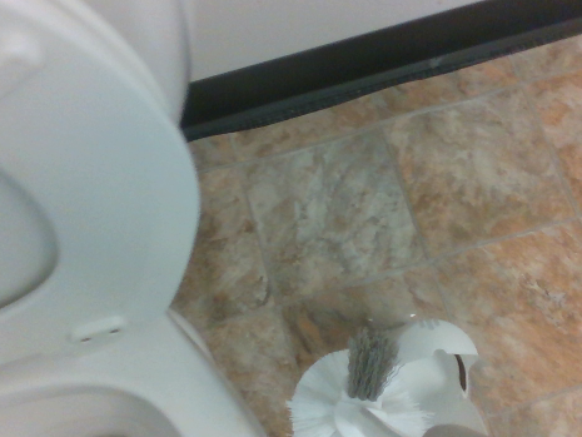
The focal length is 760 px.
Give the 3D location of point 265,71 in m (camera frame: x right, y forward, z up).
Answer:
(-0.032, 0.981, 0.189)

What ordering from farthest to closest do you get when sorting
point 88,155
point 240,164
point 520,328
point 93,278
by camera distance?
1. point 240,164
2. point 520,328
3. point 93,278
4. point 88,155

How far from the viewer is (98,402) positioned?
0.670 m

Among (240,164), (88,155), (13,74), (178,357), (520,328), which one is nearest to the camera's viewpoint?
(13,74)

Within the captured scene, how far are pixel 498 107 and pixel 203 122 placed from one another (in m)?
0.399

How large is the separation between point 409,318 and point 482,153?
0.805 feet

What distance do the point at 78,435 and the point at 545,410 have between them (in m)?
0.529

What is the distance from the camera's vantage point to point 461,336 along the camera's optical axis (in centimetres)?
76.1

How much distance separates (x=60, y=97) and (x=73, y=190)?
63 mm

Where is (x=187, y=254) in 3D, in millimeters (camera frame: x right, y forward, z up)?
(-61, 445, -21)

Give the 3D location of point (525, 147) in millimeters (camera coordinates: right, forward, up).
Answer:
(309, 1013, 94)

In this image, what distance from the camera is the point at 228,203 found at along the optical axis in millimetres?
995

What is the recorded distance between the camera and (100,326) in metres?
0.500

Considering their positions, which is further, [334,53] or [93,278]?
[334,53]

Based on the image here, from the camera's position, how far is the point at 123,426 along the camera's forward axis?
0.732m

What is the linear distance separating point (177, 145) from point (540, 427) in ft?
2.277

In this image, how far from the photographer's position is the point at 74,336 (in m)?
0.502

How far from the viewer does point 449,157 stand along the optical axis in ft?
3.312

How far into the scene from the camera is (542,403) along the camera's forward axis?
2.961 feet

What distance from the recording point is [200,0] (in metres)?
0.814

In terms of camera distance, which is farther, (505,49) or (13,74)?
(505,49)

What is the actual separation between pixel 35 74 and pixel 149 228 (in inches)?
5.05

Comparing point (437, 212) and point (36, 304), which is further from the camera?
point (437, 212)
